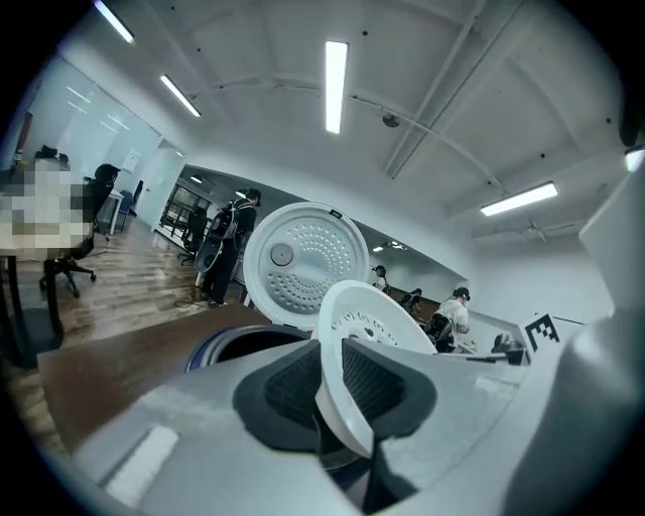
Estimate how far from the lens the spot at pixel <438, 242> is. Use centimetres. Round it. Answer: 247
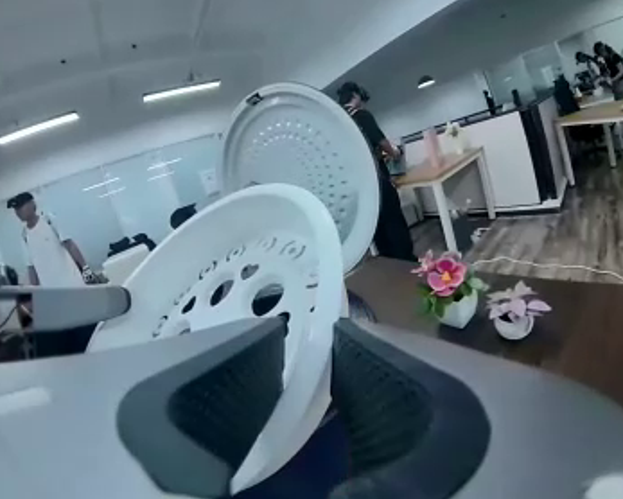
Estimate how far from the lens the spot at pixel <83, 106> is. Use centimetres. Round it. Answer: 312
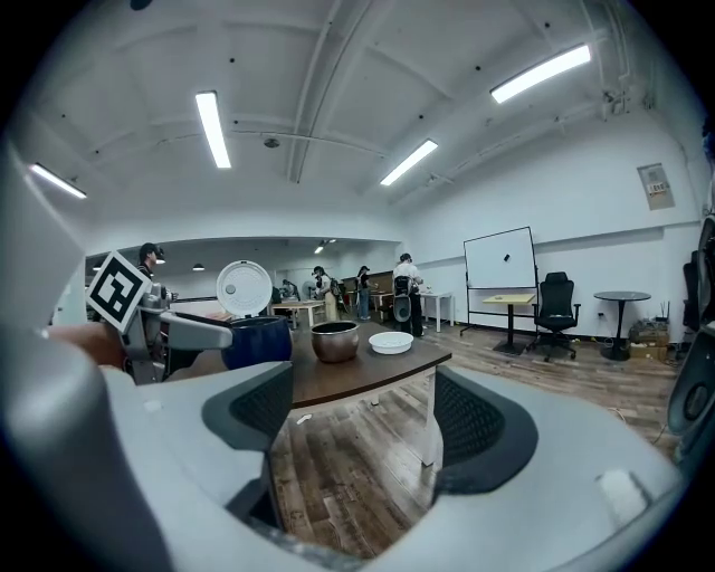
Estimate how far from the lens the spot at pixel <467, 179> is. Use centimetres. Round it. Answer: 263
